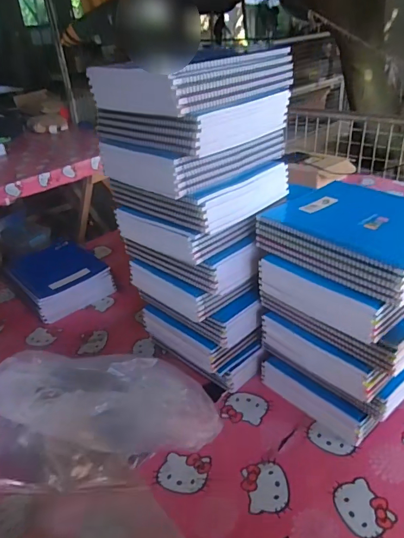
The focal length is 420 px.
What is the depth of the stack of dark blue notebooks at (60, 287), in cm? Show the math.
Endpoints: (25, 296), (103, 261)
Physical span ≈ 23.8 cm
Span in pixels = √((103 − 25)² + (296 − 261)²) = 85 px
Depth = focal length × physical span / span in pixels = 420 × 23.8 / 85 = 117.6 cm
